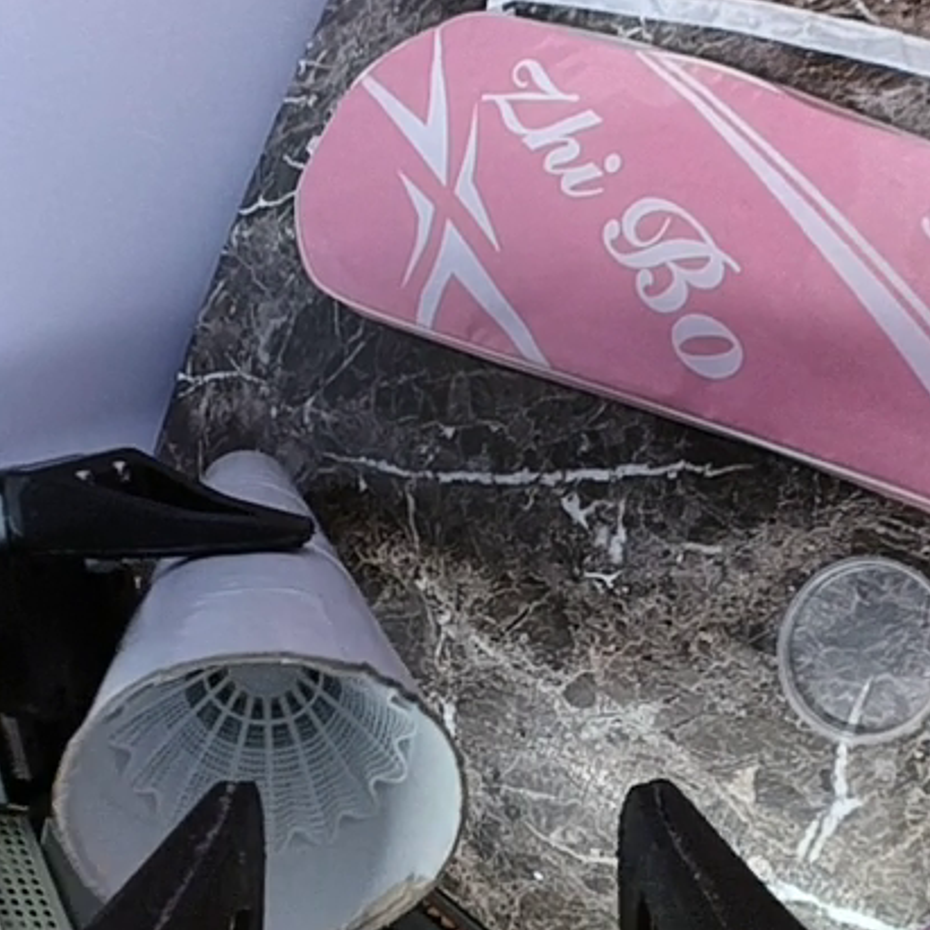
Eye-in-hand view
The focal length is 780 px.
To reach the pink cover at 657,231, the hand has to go right.
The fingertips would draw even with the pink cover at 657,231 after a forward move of 28.3 centimeters.
